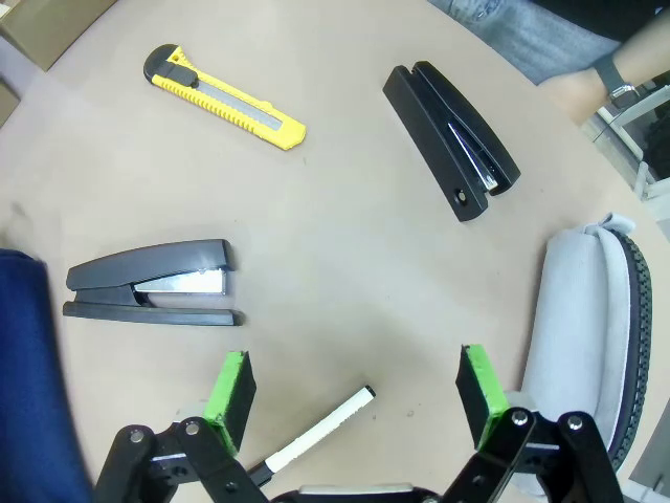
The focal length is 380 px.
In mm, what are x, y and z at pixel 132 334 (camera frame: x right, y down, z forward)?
(-140, 52, 231)

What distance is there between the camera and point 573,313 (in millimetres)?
231

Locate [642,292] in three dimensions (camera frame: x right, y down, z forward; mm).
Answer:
(204, 23, 193)

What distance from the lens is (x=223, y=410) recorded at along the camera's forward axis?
10.0cm

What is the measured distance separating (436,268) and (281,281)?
0.353 feet

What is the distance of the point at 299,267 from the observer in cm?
24.9

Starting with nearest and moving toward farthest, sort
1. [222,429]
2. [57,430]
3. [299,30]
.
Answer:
[222,429], [57,430], [299,30]

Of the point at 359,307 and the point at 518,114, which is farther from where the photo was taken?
the point at 518,114

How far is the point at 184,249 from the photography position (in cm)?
22.1

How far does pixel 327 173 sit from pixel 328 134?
0.098 ft

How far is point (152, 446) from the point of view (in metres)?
0.084

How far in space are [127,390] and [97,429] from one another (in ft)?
0.144

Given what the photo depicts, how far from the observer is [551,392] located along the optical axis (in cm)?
22.9

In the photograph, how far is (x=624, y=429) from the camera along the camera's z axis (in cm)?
17.4

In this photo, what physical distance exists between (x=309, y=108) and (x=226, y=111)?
0.198 feet

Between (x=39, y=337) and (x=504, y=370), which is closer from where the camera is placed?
(x=39, y=337)

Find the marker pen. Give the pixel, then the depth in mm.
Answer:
[315,430], 235 mm

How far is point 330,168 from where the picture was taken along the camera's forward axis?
0.259 meters
